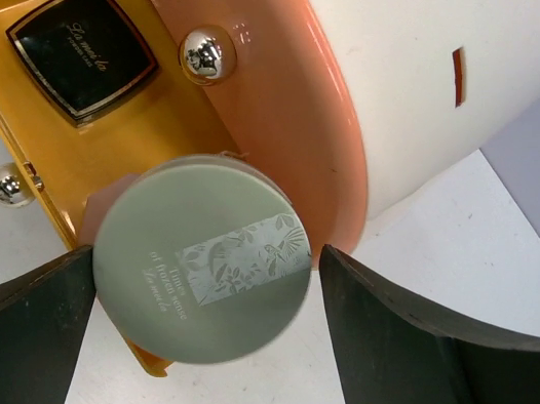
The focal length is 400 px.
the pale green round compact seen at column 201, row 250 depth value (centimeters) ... 13.4
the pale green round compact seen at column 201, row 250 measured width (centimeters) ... 7.3
